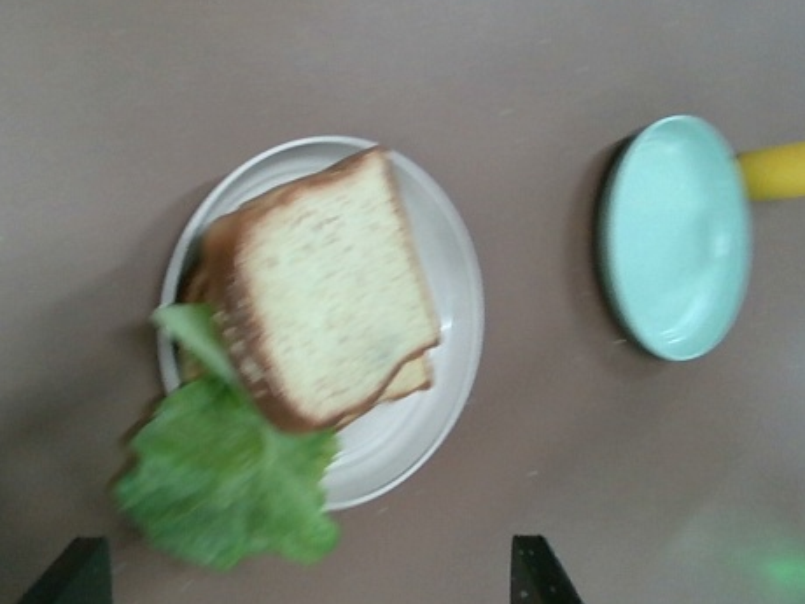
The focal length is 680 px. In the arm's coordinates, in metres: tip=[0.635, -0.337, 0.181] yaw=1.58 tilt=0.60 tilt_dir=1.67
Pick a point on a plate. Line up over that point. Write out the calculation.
Plate: at (457, 324)
Where the gripper would land: (107, 413)
Offset right in the image ≈ 0.206 m
Offset up in the image ≈ 0.031 m
Image right, in the arm's axes = (cos(yaw), sin(yaw)) = (cos(1.58), sin(1.58)) = (-0.009, 1.000)
Image up, in the arm's axes = (-sin(yaw), cos(yaw)) = (-1.000, -0.009)
Move = offset right · image right + offset up · image up = 0.206 · (-0.009, 1.000) + 0.031 · (-1.000, -0.009) = (-0.033, 0.206) m
Goal = tip + move = (0.635, -0.337) + (-0.033, 0.206) = (0.602, -0.131) m
Length of the move = √((-0.033)² + 0.206²) = 0.209 m
Lined up before the move (within 0.02 m)? 0.209 ≥ 0.02, so no
